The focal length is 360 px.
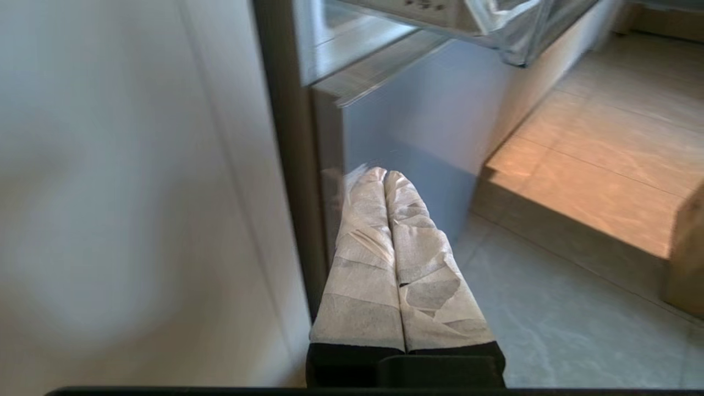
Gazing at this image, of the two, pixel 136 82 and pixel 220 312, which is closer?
pixel 136 82

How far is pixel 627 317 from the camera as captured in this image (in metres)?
1.03

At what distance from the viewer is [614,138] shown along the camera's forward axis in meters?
1.61

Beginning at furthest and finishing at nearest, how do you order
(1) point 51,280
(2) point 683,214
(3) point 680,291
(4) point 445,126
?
(2) point 683,214
(3) point 680,291
(4) point 445,126
(1) point 51,280

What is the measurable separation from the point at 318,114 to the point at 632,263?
1236mm

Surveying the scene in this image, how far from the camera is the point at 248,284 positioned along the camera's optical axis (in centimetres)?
54.7

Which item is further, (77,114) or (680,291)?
(680,291)

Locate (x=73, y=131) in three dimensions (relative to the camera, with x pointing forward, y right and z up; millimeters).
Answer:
(278, -207, 51)

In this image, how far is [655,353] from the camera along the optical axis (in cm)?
96.5

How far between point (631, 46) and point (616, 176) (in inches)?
53.95

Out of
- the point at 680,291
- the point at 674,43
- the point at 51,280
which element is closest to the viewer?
the point at 51,280

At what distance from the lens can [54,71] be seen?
25.2cm

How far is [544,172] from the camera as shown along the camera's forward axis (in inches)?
57.19

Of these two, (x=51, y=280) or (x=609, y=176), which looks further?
(x=609, y=176)

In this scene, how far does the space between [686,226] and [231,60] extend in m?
1.46

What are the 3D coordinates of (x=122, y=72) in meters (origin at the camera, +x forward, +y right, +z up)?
(0.285, -0.175, 0.099)

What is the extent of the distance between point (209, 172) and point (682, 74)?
266.6cm

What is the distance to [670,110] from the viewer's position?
69.52 inches

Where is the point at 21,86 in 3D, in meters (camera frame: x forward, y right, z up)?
(0.243, -0.213, 0.074)

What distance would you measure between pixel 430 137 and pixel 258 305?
0.40 meters

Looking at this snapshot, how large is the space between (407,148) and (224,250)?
0.31 meters

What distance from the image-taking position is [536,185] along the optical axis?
140.7 centimetres

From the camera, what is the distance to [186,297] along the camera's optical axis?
455 millimetres
